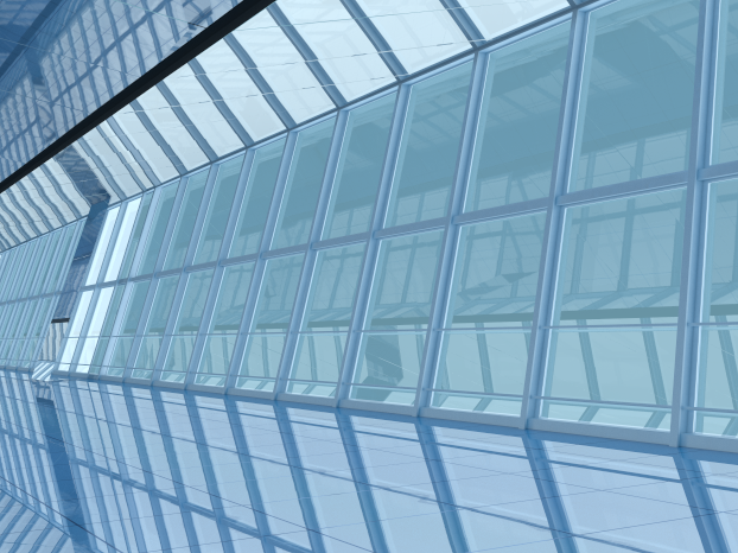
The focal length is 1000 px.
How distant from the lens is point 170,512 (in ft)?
21.7

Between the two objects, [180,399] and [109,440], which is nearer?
[109,440]

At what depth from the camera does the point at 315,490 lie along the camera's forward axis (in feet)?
23.9

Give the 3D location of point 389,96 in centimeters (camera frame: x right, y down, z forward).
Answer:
(94, -770, 4372)

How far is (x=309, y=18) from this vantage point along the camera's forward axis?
8.84 m

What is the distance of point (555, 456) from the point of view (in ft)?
28.2

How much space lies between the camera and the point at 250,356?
36246 millimetres

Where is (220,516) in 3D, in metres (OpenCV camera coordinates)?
(-0.87, 1.33, 6.41)

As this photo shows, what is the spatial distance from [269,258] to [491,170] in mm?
29142

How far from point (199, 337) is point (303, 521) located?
13708 mm

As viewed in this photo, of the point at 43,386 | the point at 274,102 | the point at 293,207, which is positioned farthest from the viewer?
the point at 293,207

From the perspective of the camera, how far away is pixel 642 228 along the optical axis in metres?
50.7

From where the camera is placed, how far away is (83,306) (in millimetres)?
25006

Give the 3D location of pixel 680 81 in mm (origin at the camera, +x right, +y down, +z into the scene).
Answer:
(16569, -10195, 53344)

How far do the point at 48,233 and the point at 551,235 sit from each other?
28456 mm

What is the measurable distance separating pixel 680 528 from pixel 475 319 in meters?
37.7

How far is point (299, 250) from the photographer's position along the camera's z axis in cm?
1672

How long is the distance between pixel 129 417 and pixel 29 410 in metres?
2.67

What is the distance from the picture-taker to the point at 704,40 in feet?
31.4

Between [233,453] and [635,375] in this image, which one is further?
[635,375]

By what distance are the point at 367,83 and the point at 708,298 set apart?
137 feet

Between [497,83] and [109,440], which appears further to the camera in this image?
[497,83]

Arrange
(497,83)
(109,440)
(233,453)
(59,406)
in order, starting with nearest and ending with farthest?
(233,453), (109,440), (59,406), (497,83)
